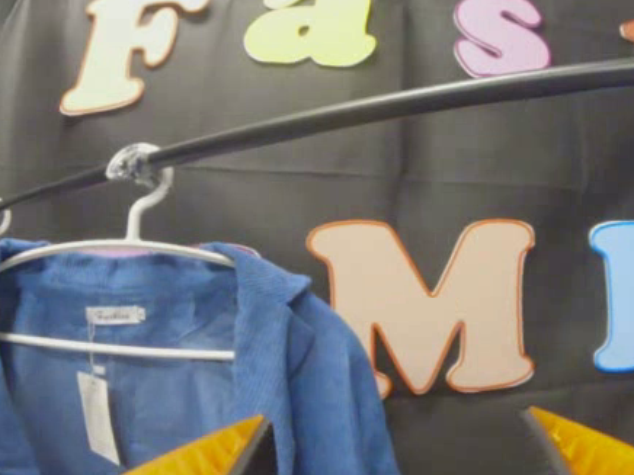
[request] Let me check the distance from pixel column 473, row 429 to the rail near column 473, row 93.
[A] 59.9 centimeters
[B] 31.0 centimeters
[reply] A
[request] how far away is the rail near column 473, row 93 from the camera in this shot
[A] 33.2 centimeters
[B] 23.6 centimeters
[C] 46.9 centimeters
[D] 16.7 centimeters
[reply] B
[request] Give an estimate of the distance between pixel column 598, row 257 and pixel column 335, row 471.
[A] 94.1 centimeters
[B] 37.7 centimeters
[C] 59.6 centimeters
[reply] C
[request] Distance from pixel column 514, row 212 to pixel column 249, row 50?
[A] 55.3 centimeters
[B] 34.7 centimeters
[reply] A
